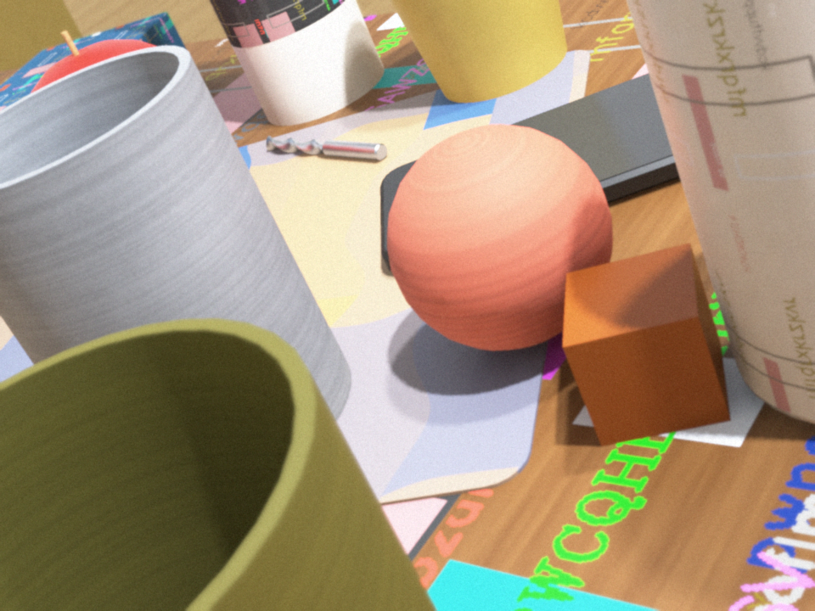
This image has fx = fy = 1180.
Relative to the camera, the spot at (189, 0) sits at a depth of 367.8 centimeters.
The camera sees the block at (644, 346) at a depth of 25.9 centimeters.
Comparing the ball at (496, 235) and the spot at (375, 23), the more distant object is the spot at (375, 23).
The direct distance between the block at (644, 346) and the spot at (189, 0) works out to 362.7 centimeters.
